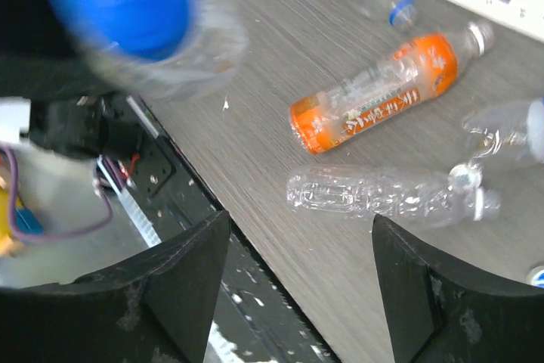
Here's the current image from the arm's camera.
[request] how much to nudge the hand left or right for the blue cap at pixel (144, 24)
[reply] left 1.5 inches
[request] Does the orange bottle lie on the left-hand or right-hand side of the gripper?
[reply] right
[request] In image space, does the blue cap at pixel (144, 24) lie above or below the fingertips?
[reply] above
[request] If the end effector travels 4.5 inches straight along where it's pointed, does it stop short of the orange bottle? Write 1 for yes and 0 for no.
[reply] 1
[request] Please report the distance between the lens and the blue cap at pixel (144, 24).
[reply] around 3.2 inches
